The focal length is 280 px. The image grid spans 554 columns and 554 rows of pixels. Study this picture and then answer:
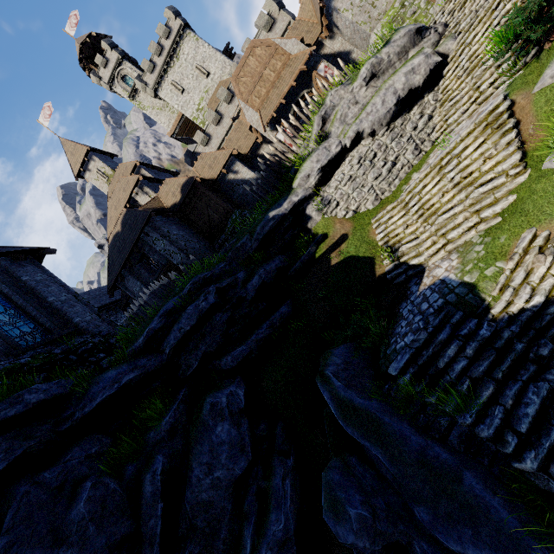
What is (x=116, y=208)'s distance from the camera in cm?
2608

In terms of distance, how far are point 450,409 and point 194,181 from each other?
1978 cm

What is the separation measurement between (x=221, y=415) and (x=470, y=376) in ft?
21.0

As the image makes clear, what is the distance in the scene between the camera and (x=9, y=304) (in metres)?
11.5

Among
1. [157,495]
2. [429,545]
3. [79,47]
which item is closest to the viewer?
[429,545]

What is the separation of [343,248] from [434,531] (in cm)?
969

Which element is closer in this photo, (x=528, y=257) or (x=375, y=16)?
(x=528, y=257)

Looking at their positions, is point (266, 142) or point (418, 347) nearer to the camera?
point (418, 347)

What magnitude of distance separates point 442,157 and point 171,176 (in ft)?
100

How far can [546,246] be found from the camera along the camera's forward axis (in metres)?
5.98

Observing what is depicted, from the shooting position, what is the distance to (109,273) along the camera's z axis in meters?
20.5

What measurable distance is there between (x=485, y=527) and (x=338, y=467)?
8.23 ft

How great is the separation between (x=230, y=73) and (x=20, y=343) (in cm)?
3674

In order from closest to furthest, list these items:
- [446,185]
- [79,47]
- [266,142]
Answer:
[446,185] < [266,142] < [79,47]

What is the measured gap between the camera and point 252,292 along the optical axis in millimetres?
11289

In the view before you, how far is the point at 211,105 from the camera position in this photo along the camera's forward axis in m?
40.7

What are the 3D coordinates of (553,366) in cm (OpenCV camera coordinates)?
(500, 162, 501)

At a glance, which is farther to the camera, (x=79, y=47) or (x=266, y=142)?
(x=79, y=47)

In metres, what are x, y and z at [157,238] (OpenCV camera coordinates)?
(-8.00, -2.59, 18.62)

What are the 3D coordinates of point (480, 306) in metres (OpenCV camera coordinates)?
(4.78, 0.70, 6.50)

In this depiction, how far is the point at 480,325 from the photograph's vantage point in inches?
248

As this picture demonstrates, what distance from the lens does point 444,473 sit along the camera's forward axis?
4.97 meters

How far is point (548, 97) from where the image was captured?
6.74 m
